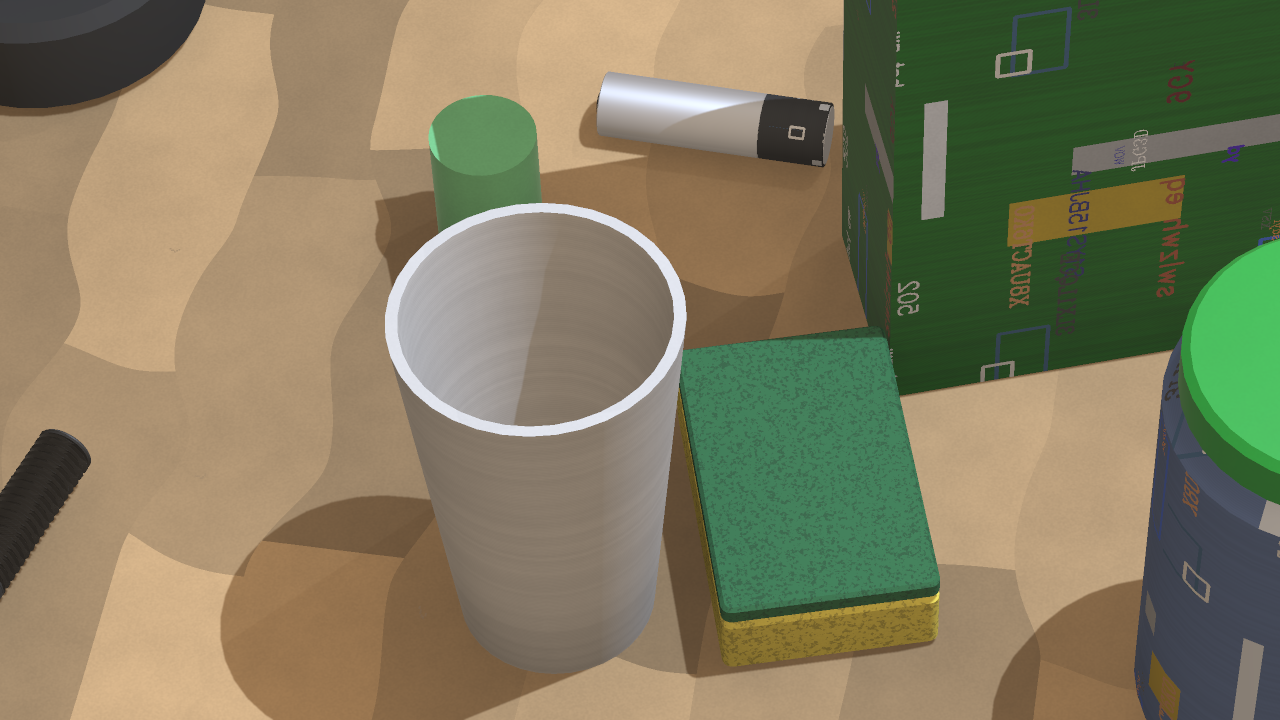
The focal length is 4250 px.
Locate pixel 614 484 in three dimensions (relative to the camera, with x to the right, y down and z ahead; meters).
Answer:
(-0.006, 0.030, 1.025)

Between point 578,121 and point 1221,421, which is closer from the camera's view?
point 1221,421

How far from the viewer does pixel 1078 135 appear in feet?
3.527

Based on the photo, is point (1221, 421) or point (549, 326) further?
point (549, 326)

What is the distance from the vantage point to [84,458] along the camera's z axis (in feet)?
3.681

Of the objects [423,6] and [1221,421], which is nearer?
[1221,421]

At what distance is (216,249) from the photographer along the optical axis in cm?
118.6

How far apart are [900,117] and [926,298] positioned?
2.87 inches

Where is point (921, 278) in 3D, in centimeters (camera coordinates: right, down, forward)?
(7.3, -2.1, 110.7)

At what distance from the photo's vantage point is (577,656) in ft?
3.562

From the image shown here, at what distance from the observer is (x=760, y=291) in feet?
3.838

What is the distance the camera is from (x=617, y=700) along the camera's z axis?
1086mm

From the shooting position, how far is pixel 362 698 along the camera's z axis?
3.573 feet

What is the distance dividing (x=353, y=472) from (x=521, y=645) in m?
0.082

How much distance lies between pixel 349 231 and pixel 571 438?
20.7 centimetres

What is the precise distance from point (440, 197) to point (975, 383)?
0.154 m

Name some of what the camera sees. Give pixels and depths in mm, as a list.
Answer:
- battery (715,119): 1189 mm
- cup (543,358): 1077 mm

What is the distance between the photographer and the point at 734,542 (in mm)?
1083
